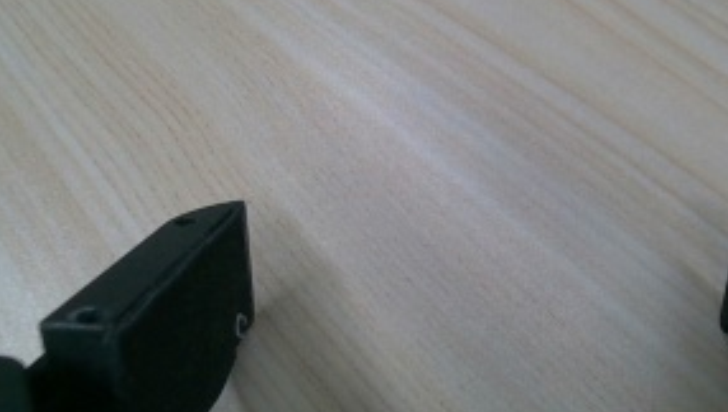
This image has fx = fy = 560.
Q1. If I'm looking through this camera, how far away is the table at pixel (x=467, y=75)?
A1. ~12.3 cm.

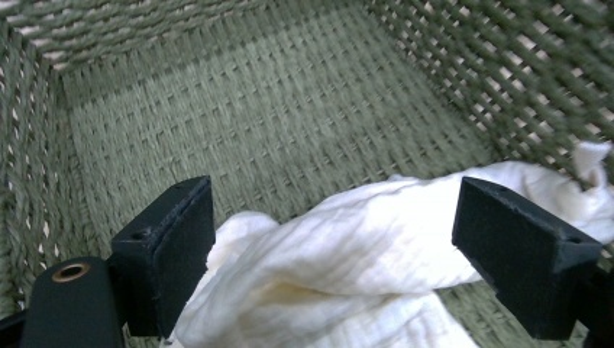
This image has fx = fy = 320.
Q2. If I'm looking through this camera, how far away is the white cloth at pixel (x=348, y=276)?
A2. ~15.7 cm.

